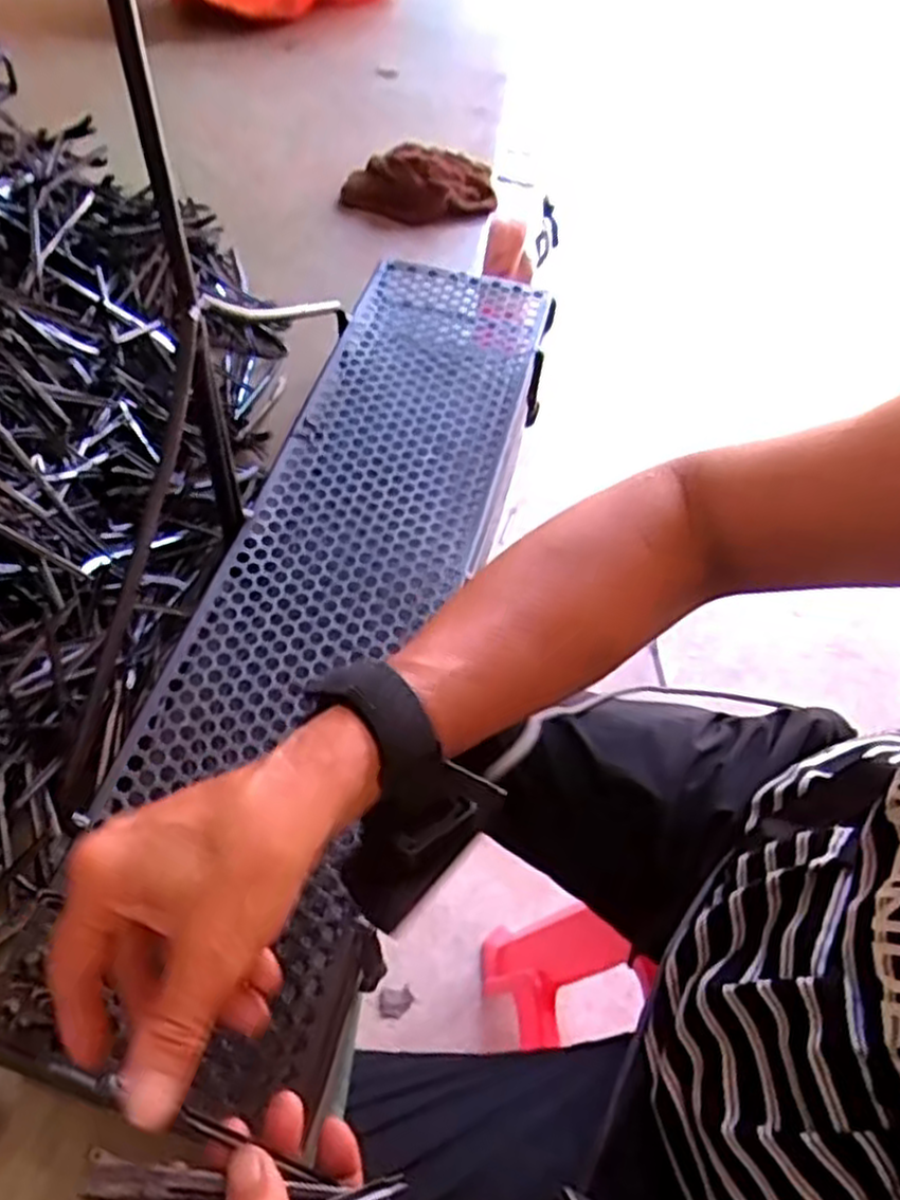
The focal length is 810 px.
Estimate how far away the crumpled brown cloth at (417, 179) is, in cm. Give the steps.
Edge pixels: (347, 178), (496, 208)
True size ≈ 15.8 cm
Size in the image = √((496 - 347)² + (208 - 178)²) = 152 px
Depth = focal length × true size / size in the image = 810 × 15.8 / 152 = 84.2 cm
